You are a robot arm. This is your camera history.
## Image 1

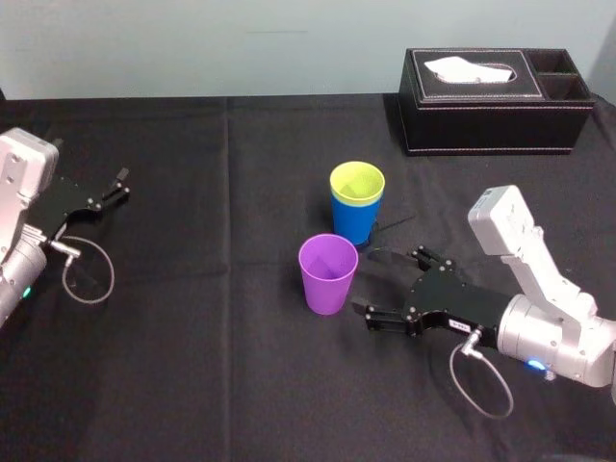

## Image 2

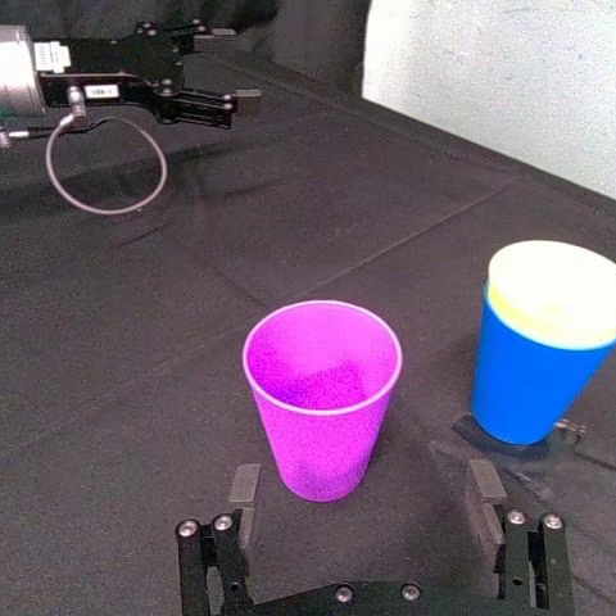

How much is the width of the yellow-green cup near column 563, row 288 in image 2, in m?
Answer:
0.057
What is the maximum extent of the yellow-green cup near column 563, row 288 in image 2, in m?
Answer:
0.102
